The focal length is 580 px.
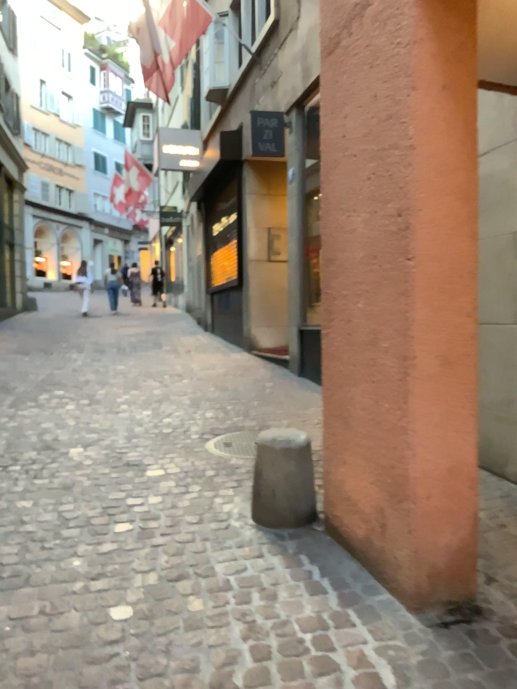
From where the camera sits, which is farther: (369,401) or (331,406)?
(331,406)

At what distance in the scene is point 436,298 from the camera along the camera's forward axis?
206 centimetres

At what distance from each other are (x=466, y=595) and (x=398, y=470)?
52 cm

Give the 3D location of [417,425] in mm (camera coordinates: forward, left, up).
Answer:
(2090, -577, -319)

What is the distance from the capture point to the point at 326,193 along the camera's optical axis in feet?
8.48

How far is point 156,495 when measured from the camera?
3172 millimetres

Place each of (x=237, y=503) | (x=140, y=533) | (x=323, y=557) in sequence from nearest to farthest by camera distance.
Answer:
(x=323, y=557)
(x=140, y=533)
(x=237, y=503)

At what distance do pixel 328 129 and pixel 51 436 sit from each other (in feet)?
10.1

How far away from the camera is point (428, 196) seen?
6.75 ft

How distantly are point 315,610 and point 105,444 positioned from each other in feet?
8.05

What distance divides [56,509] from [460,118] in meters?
2.62

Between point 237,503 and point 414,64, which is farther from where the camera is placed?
point 237,503

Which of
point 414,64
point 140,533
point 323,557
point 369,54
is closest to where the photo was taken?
point 414,64

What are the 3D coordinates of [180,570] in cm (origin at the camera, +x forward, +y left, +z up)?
(237, 31, -95)

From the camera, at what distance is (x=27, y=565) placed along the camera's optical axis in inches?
96.6

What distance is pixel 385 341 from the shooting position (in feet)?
7.07

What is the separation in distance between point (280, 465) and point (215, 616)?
2.74 feet

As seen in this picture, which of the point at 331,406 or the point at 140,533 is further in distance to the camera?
the point at 140,533

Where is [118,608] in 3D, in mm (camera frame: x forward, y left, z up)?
(2104, 504, -986)

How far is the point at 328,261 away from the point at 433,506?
1101mm

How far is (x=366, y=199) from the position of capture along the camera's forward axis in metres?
2.32

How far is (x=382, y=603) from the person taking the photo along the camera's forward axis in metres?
2.10

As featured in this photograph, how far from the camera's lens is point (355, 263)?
2387 mm
